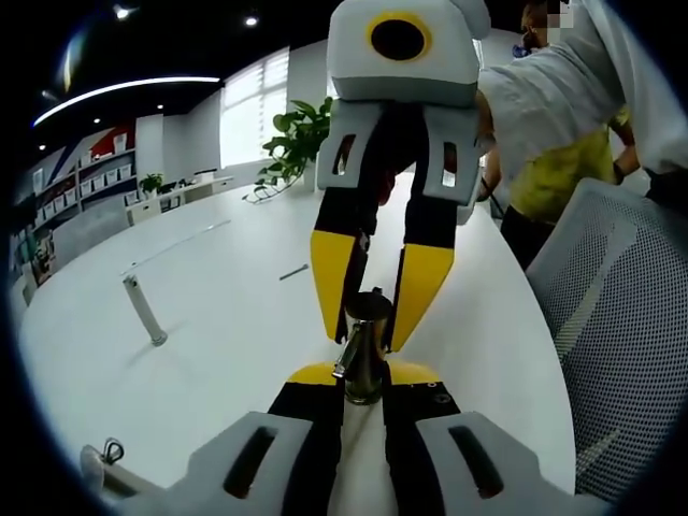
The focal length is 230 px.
From the viewpoint of this photo, the point at (306, 95) is 219.7 centimetres away.
The camera is separated from the loose cotter pin at pixel (292, 272) by 24.8 centimetres.
The distance of the loose cotter pin at pixel (292, 272) from the short metal pin at pixel (364, 356) is about 17.4 centimetres.
Between the point at (274, 101) and the short metal pin at pixel (364, 356), the nearer to the camera turns out to be the short metal pin at pixel (364, 356).
Measured point to point, the point at (214, 395) and the point at (311, 377) are 8.1 centimetres apart.
The distance separating the point at (306, 95) and the point at (263, 391) is roughly 304.9 centimetres.
The z-distance from the camera to the point at (257, 338) is 15.4 centimetres.
In this photo, of the point at (263, 391) and the point at (311, 377), the one closer to the camera is the point at (311, 377).
